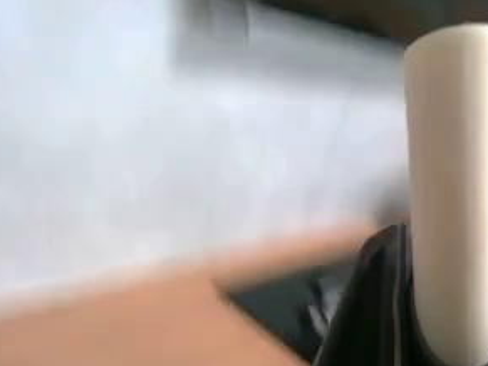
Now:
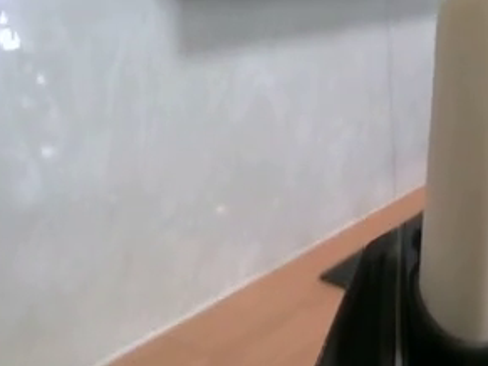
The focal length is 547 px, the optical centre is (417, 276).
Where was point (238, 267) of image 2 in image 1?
[146, 259]
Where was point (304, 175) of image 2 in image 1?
[235, 197]
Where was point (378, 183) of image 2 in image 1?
[295, 222]
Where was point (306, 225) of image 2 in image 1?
[219, 239]
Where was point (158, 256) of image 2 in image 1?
[77, 228]
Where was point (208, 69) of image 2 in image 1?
[189, 88]
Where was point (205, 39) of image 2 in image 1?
[196, 63]
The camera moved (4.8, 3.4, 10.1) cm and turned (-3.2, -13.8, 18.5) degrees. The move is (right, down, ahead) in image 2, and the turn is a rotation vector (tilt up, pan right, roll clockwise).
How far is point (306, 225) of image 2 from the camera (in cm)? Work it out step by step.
Match in image 1: (219, 239)
Lens distortion: small
With the camera's turn undone = (219, 239) rotated by (3.2, 13.8, -18.5) degrees = (350, 252)
Shift in x = 350 − 306 = 44 px
Pixels from centre = 350 − 417 = -67 px
Depth = (focal length × move right − pixels from centre × move ahead) / shift = (547 × 4.8 − (-67) × 10.1) / 44 = (2625.6 − (-676.7)) / 44 = 3302.3 / 44 = 75.1 cm
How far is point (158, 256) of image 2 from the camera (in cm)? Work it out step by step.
Match in image 1: (77, 228)
Lens distortion: too large to triangulate
Depth by eye ≈ 60.4 cm
